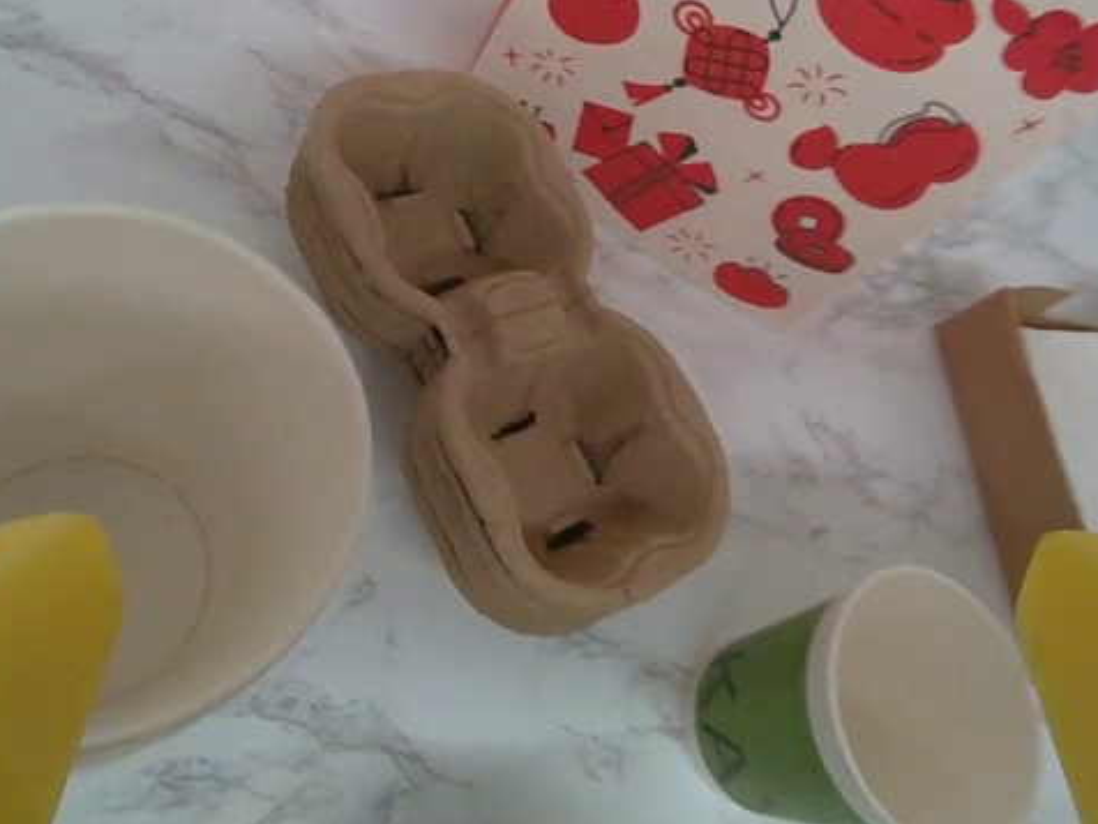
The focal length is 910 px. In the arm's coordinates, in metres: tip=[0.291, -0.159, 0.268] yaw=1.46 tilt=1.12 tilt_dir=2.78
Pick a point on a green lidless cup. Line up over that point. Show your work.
Green lidless cup: at (875, 714)
Where the gripper would land: (221, 739)
Error right in the picture: about 0.222 m
Error up in the picture: about 0.015 m
Picture right, in the arm's axes = (cos(yaw), sin(yaw)) = (cos(1.46), sin(1.46)) = (0.111, 0.994)
Picture up, in the arm's axes = (-sin(yaw), cos(yaw)) = (-0.994, 0.111)
Move = error right * picture right + error up * picture up = 0.222 * (0.111, 0.994) + 0.015 * (-0.994, 0.111) = (0.010, 0.222) m
New position = tip + move = (0.291, -0.159) + (0.010, 0.222) = (0.301, 0.063) m
Distance to move = sqrt(0.010^2 + 0.222^2) = 0.222 m
Lined up before moving (within 0.02 m)? 0.222 >= 0.02, so no
